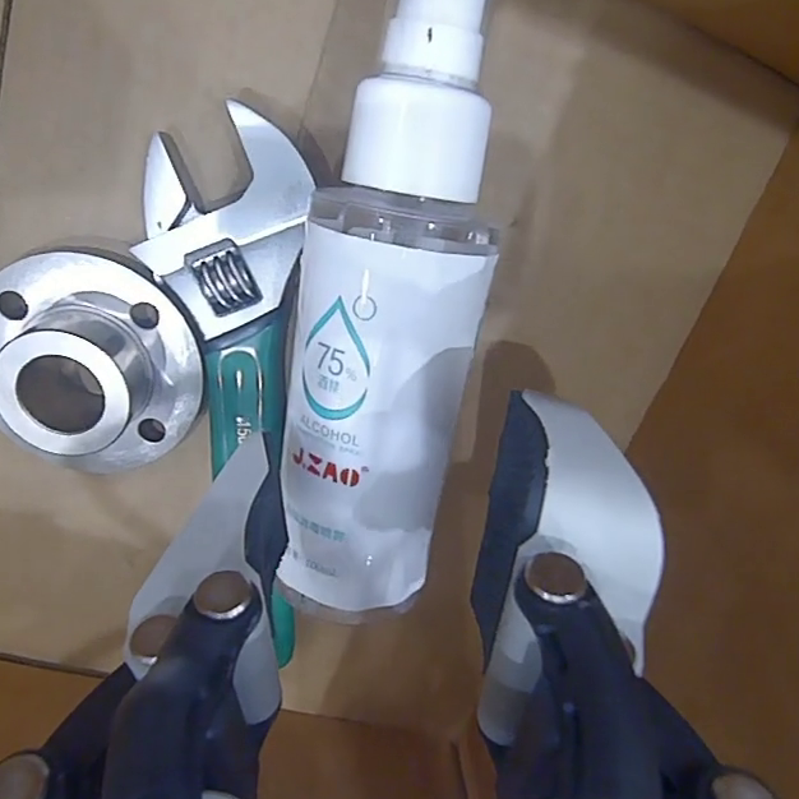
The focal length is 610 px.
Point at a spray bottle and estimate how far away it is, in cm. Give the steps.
Pixel: (398, 261)
Opposite edges: (305, 239), (490, 280)
Size in pixels = sqrt((490 - 305)^2 + (280 - 239)^2) = 189 px
Actual size ≈ 3.7 cm
Distance = focal length * actual size / size in pixels = 610 * 3.7 / 189 = 11.9 cm
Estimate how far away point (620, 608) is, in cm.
9.1
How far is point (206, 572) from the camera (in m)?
0.09
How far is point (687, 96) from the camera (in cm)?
13.6
